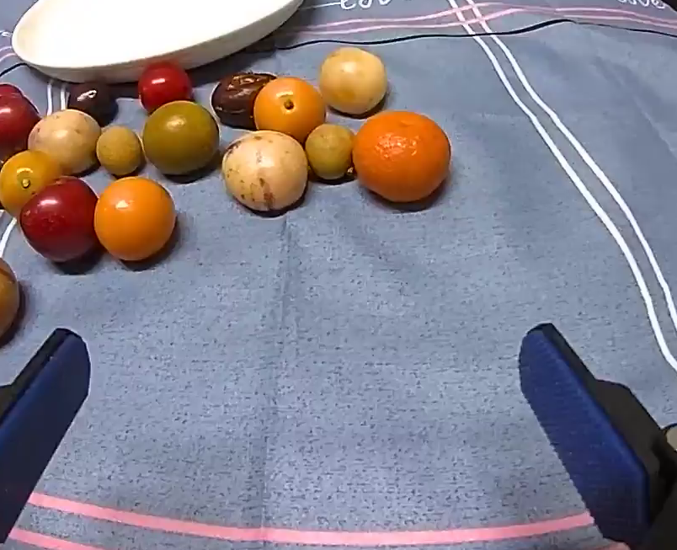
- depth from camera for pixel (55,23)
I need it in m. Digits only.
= 0.367
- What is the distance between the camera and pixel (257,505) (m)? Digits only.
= 0.145
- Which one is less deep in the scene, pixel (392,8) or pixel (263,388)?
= pixel (263,388)
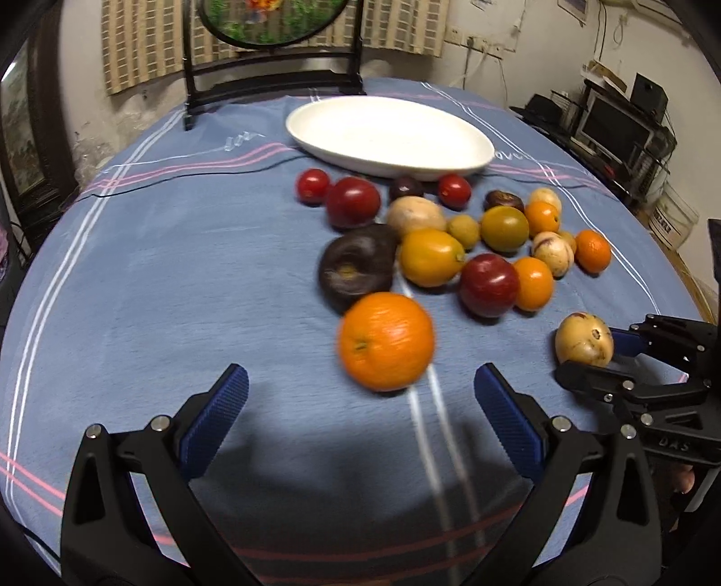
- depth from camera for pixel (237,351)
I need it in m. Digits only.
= 0.139
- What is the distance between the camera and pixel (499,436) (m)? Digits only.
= 0.080
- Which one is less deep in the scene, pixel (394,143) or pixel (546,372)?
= pixel (546,372)
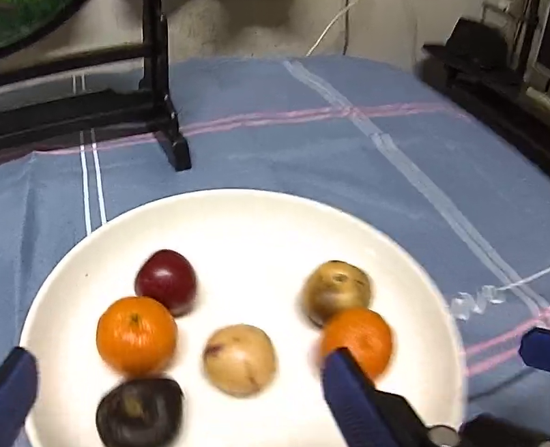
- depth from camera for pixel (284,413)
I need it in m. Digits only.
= 0.217
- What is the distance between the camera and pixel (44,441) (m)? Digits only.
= 0.155
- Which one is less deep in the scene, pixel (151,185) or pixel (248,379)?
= pixel (248,379)
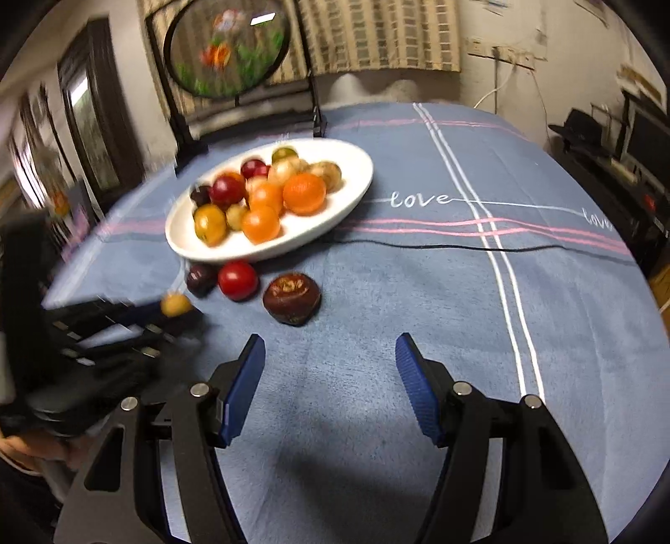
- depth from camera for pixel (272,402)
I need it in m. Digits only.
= 0.145
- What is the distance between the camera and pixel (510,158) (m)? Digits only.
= 0.290
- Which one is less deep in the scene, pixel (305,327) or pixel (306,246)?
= pixel (305,327)
